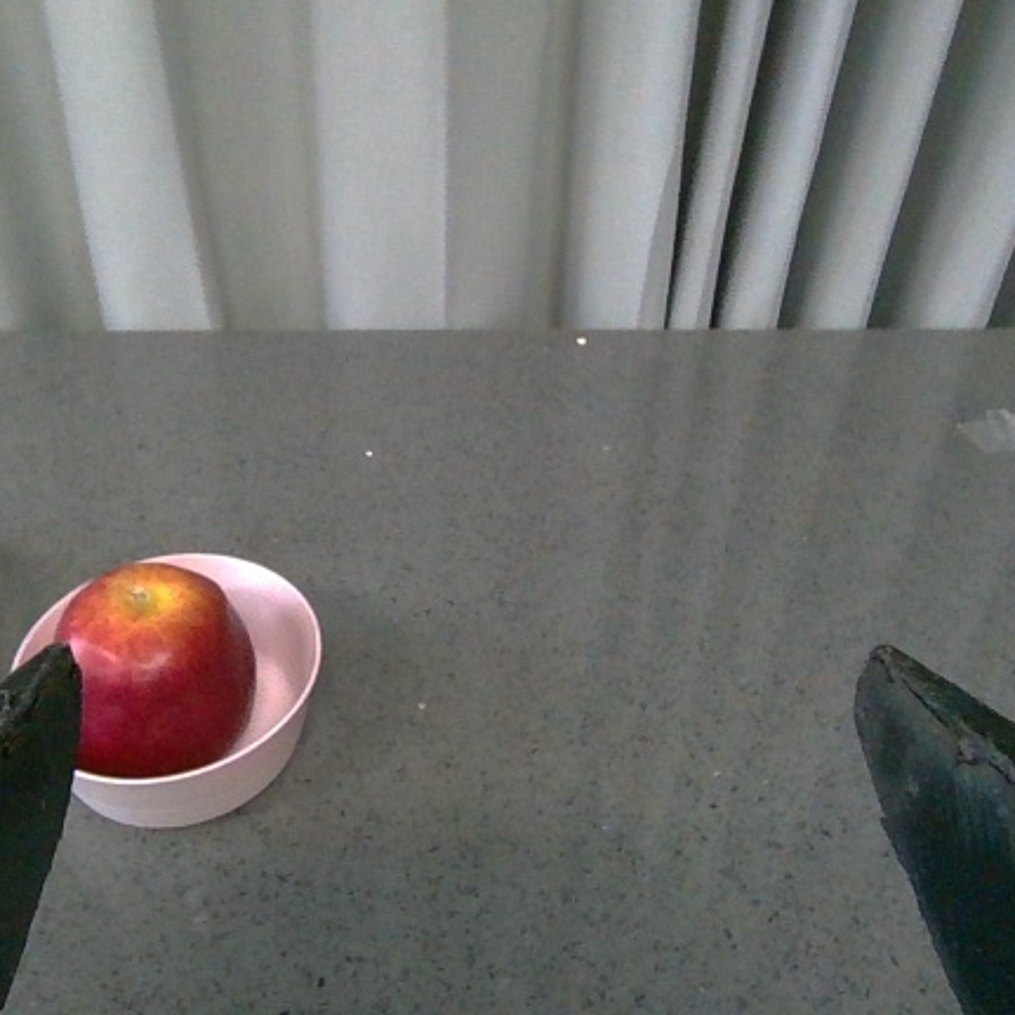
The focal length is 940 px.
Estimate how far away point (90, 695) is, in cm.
33.0
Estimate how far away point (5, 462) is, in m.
0.568
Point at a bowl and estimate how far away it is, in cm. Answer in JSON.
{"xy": [274, 608], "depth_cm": 40.1}
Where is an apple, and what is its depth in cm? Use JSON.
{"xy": [158, 639], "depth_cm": 33.6}
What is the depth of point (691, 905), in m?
0.327
